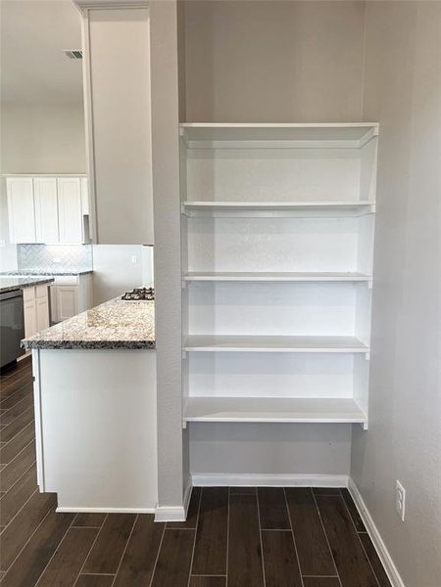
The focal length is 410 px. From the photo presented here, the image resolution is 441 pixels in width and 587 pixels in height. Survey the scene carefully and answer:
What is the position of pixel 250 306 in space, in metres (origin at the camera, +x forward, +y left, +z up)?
(2.31, -0.17, -0.07)

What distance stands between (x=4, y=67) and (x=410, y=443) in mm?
5016

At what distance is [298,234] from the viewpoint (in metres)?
2.27

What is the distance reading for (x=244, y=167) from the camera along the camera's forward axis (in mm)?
2238

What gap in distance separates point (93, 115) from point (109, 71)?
25cm

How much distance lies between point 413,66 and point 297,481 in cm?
218

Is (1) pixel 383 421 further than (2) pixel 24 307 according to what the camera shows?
No

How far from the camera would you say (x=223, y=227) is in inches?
89.0

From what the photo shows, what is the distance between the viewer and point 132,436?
2127 millimetres

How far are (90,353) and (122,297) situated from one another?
5.02ft

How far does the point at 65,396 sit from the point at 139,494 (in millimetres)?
651

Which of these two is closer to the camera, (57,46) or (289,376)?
(289,376)

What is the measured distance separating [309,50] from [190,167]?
880 mm

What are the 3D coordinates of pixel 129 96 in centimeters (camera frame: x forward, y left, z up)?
(223, 50, 108)

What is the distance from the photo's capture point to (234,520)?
2121mm

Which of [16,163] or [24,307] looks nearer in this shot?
[24,307]

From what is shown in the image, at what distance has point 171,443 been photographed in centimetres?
208

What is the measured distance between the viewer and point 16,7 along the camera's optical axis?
9.95 ft

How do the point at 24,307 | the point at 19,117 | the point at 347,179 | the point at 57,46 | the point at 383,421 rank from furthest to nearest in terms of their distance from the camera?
1. the point at 19,117
2. the point at 24,307
3. the point at 57,46
4. the point at 347,179
5. the point at 383,421

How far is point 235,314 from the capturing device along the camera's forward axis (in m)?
2.32

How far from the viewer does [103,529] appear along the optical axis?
204cm

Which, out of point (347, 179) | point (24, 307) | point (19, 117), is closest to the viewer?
point (347, 179)

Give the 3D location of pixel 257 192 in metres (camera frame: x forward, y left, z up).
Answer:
(2.26, -0.20, 0.56)
